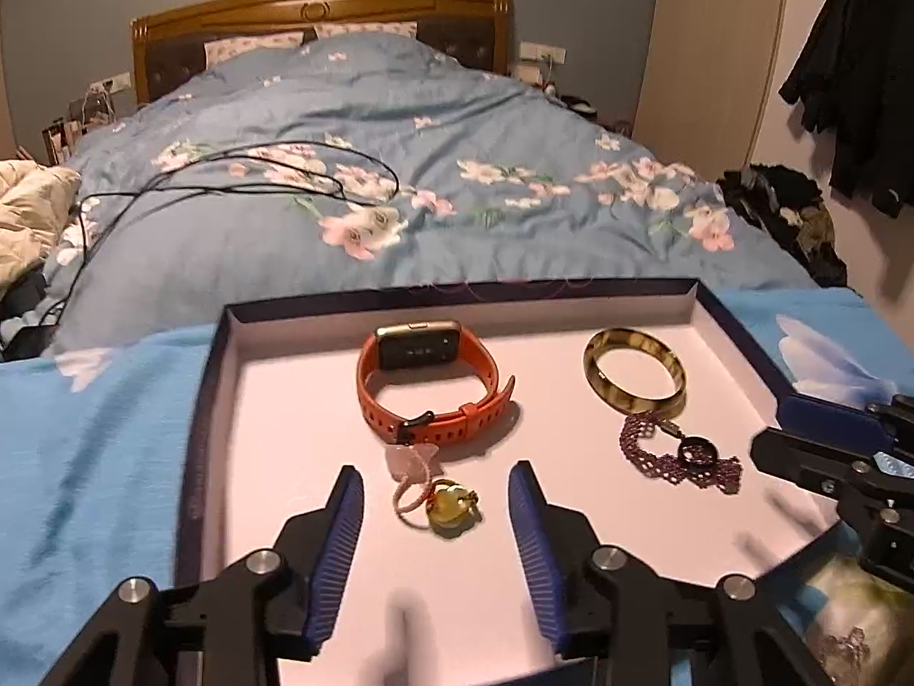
If someone slid the orange watch over to the small gold trinket, would it travel up or down in the frame? Down
Is the measured width of the small gold trinket below 1.6in? Return a boolean. True
